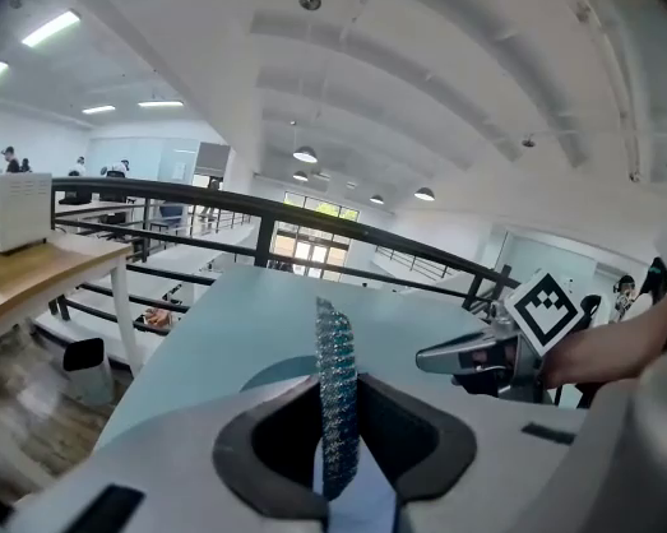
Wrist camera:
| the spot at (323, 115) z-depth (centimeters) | 413 |
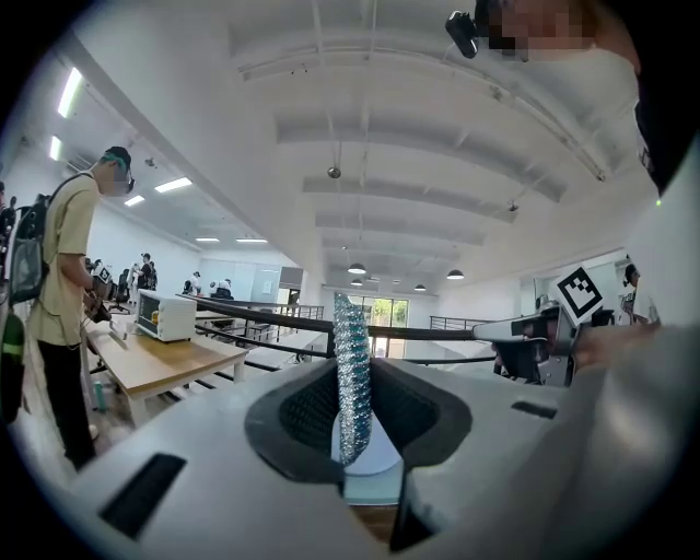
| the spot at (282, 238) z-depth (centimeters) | 330 |
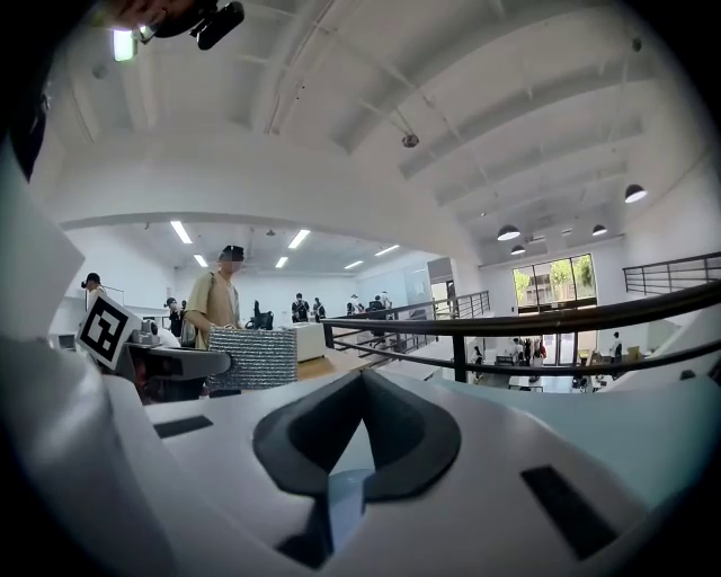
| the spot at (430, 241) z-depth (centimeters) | 367 |
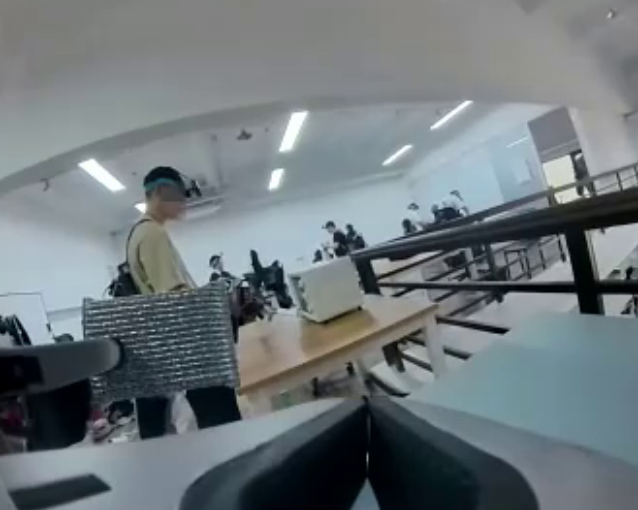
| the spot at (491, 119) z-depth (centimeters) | 482 |
